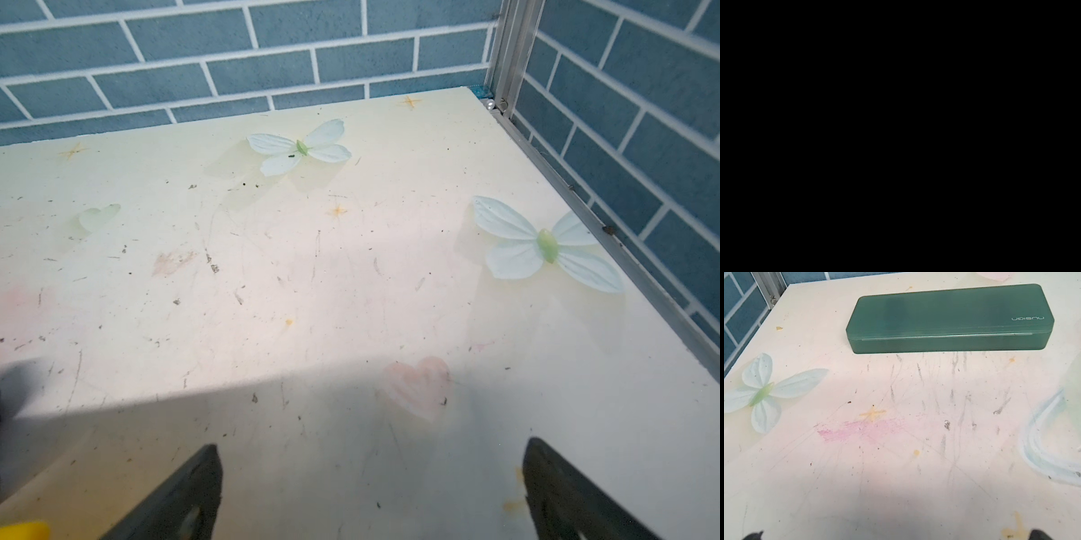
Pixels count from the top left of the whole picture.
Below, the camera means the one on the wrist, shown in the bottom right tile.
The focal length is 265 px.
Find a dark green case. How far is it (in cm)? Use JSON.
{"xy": [950, 317], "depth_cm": 26.6}
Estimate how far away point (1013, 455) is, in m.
0.189
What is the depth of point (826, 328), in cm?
33.8
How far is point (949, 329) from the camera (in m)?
0.257
